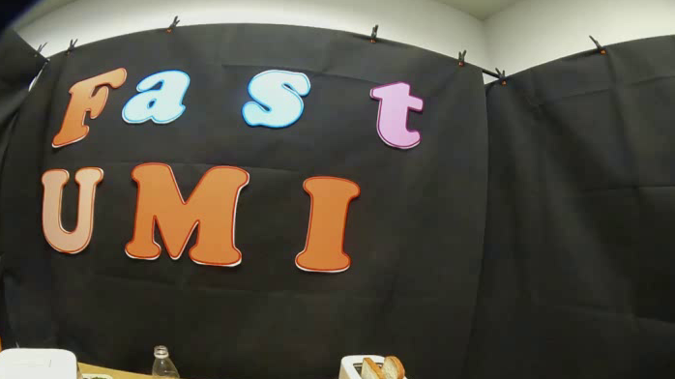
I want to know how far the spot at pixel (392,261) is from the camera.
a. 1.945 meters
b. 0.950 meters
c. 3.980 meters
b
what depth is the spot at pixel (313,131) at
a. 0.165 meters
b. 0.962 meters
c. 0.534 meters
d. 0.297 meters
b
Which lies at the greater depth: the spot at pixel (219,213) or the spot at pixel (421,72)?
a. the spot at pixel (421,72)
b. the spot at pixel (219,213)
a
Which is at a greater distance from the camera, the spot at pixel (527,56) or the spot at pixel (251,114)?
a. the spot at pixel (527,56)
b. the spot at pixel (251,114)
a
Is the spot at pixel (221,233) at less than 0.5 meters from the camera?
a. Yes
b. No
b
how far the spot at pixel (313,131) from the spot at pixel (392,261)
a. 0.524 meters
b. 1.020 meters
c. 1.986 meters
a
